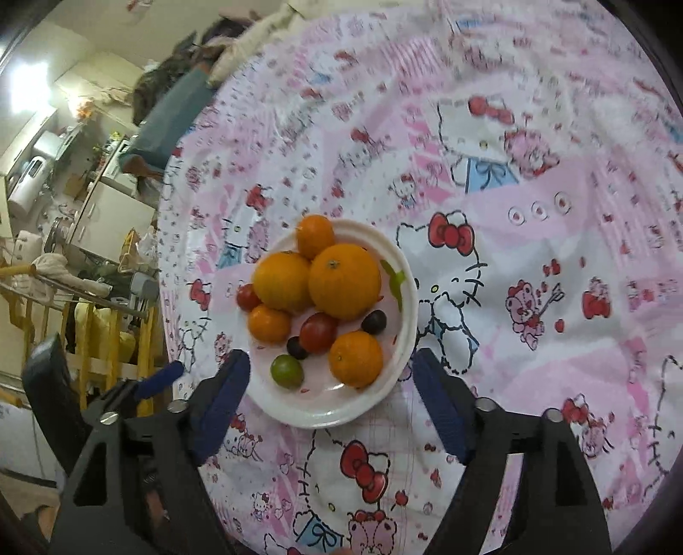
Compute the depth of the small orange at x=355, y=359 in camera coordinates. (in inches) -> ~7.4 inches
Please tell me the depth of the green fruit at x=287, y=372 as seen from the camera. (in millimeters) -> ~230 millimeters
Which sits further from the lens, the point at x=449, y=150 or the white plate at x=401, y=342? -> the point at x=449, y=150
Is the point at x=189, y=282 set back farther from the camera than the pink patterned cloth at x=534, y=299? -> yes
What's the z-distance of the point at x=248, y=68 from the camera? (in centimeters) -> ~46.0 centimeters
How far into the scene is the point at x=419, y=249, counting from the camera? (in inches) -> ~8.3 inches
